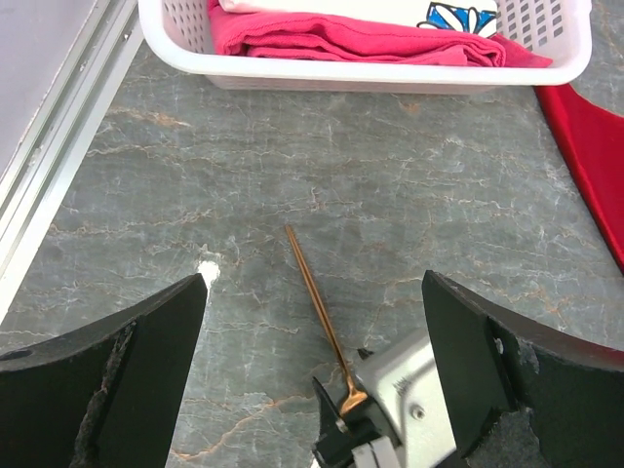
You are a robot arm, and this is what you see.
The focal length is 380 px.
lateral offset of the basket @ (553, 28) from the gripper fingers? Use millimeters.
204 millimeters right.
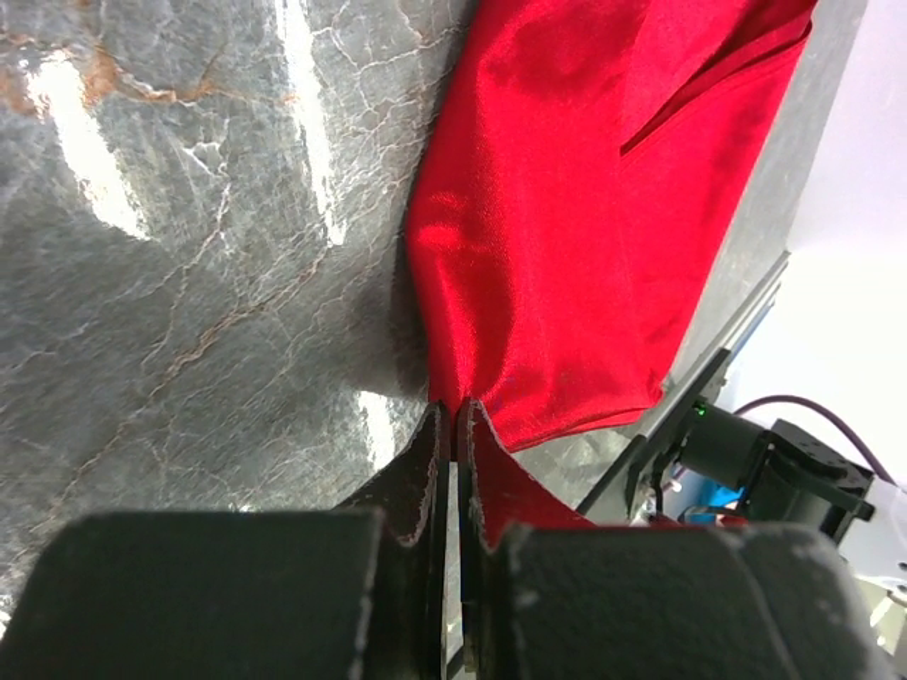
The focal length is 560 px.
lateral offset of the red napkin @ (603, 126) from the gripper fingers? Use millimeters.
51 millimeters right.
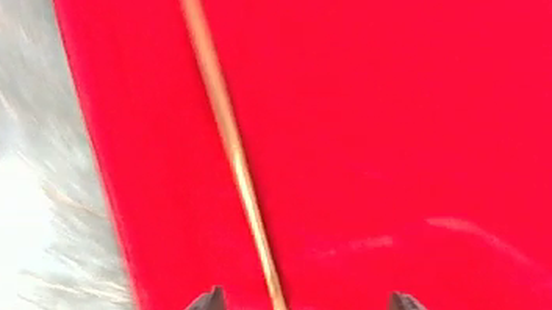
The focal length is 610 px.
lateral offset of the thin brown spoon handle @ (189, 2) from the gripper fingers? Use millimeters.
53 millimeters left.
